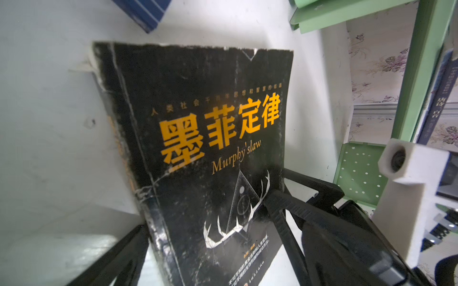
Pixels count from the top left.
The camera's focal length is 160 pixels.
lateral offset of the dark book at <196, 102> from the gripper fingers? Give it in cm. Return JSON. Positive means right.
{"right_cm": -1.5}
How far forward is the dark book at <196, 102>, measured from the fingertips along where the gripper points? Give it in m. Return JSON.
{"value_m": 0.029}
